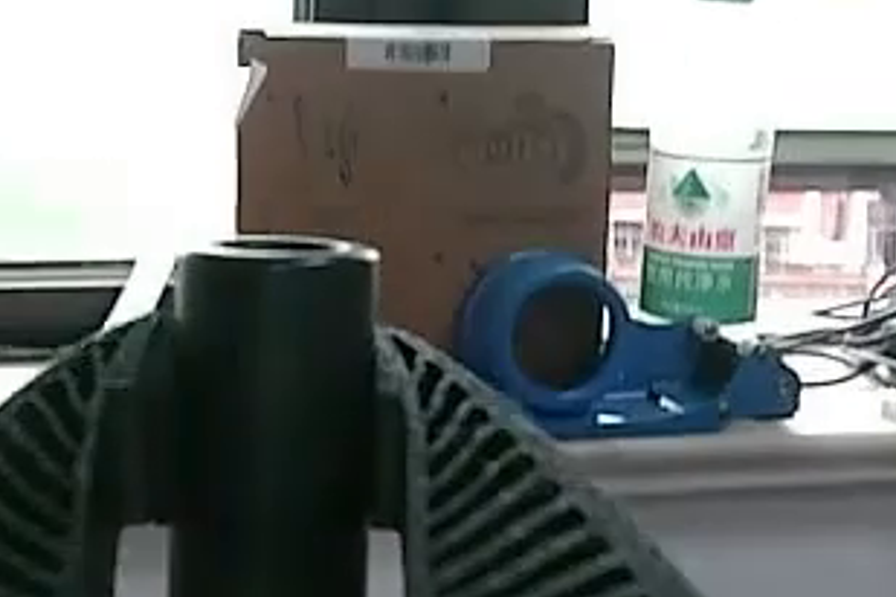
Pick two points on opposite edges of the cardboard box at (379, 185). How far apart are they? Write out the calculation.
Physical size ≈ 18.3 cm
Opposite edges: (238, 184), (606, 189)
Apparent size = √((606 - 238)² + (189 - 184)²) = 368 px
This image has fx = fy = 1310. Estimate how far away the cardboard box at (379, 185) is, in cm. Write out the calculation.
Depth = focal length × physical size / apparent size = 1310 × 18.3 / 368 = 65.1 cm
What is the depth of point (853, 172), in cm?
94.9
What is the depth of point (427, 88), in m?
0.634
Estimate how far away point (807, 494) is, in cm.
63.8
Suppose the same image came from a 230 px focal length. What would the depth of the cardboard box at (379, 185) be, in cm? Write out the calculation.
Depth = focal length × physical size / apparent size = 230 × 18.3 / 368 = 11.4 cm
